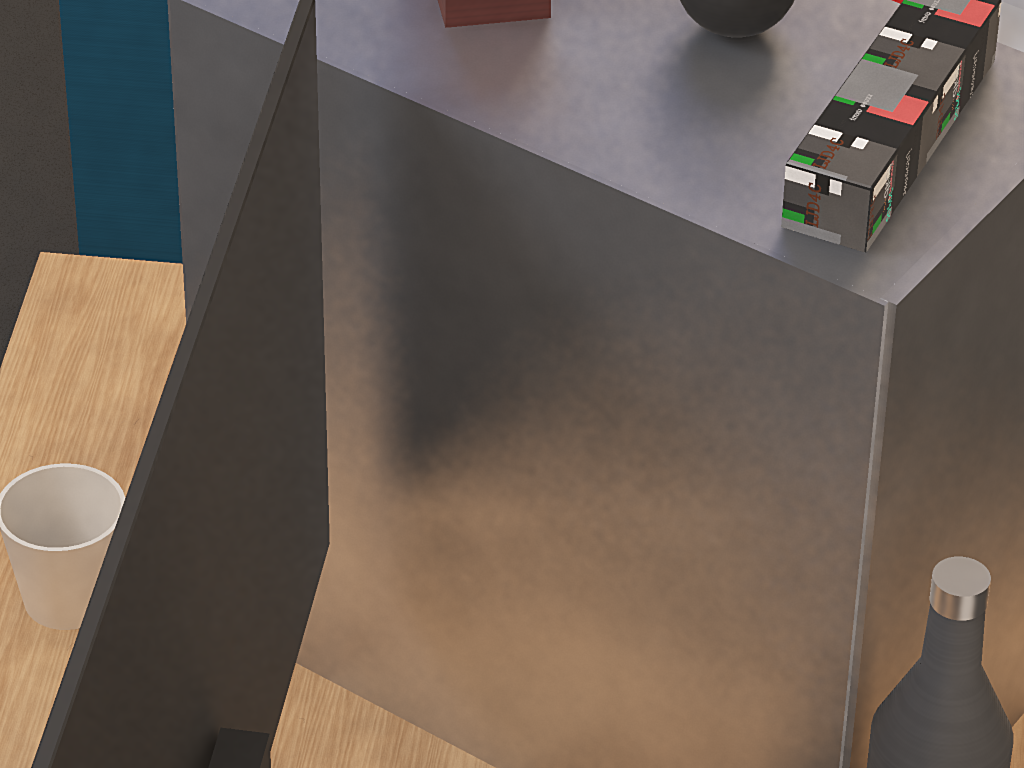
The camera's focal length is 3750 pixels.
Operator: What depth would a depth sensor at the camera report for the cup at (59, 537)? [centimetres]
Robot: about 234 cm
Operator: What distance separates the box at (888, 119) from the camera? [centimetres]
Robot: about 188 cm
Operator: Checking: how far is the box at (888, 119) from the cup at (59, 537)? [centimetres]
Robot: about 70 cm
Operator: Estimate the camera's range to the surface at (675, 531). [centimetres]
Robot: about 202 cm
